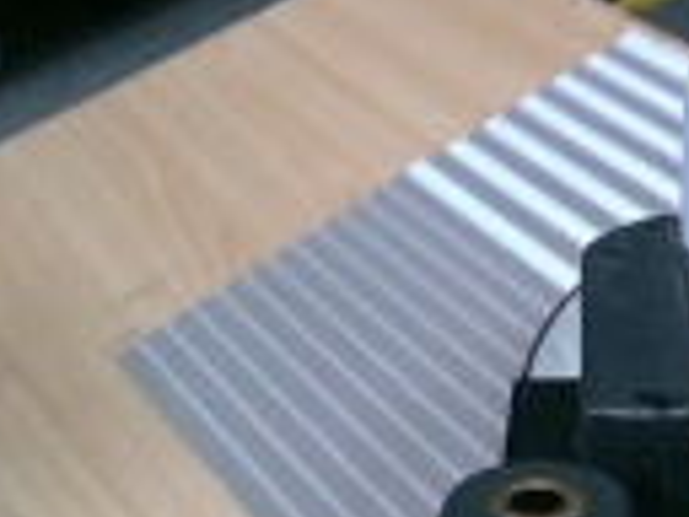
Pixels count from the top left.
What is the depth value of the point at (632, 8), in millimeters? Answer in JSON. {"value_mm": 1614}
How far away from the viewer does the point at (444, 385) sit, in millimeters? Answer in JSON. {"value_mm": 454}
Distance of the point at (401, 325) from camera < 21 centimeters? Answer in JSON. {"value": false}
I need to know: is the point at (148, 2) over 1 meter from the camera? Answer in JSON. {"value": true}
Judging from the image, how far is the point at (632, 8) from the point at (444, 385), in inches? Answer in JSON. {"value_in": 50.5}
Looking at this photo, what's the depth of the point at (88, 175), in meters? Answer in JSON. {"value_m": 0.603}
